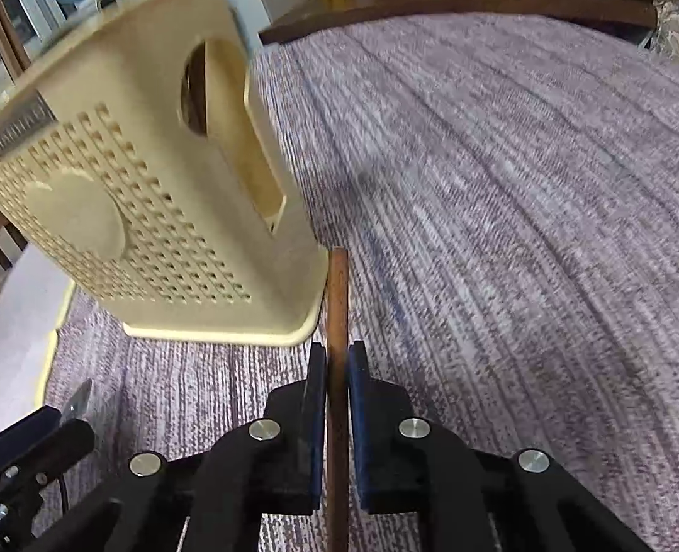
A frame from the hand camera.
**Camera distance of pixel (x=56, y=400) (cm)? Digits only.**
19.7

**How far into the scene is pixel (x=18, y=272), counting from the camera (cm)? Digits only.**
33.5

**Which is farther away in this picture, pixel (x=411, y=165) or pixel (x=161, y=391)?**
pixel (x=411, y=165)

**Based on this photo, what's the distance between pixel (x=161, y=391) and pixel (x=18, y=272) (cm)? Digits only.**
32.4

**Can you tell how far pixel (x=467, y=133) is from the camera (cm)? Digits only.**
24.2

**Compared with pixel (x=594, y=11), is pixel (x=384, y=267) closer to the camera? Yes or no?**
Yes.

